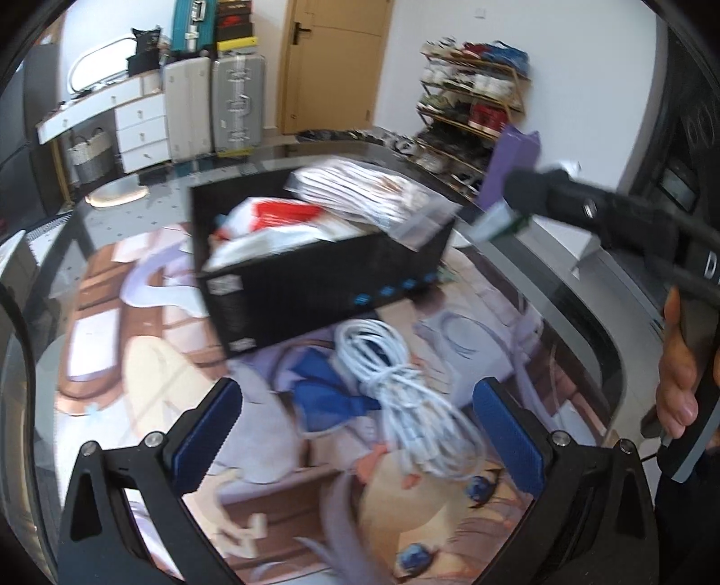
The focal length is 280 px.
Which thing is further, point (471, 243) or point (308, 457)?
point (471, 243)

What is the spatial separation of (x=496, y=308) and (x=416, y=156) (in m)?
1.872

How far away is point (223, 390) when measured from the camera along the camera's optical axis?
91mm

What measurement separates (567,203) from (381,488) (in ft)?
0.526

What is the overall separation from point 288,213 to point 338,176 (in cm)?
4.4

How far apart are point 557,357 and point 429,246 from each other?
0.542ft

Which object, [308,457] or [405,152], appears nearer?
[308,457]

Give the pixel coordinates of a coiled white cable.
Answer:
[396,396]

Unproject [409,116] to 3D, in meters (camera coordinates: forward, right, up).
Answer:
(1.902, 0.422, 1.513)

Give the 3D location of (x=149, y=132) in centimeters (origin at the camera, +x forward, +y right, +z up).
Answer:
(110.2, -130.1, 103.8)

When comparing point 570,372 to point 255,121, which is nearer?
point 570,372

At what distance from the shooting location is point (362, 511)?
0.114 metres

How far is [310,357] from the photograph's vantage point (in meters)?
0.178

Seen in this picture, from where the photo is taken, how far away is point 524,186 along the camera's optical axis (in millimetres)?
91

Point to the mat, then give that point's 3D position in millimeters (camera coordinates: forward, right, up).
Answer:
(135, 351), at (152, -164, -38)

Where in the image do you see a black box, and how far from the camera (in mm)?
(315, 288), 158 mm

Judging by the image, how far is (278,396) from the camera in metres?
0.156

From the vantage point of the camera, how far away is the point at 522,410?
0.077 m

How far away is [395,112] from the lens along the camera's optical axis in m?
2.018

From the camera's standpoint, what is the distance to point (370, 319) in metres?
0.209
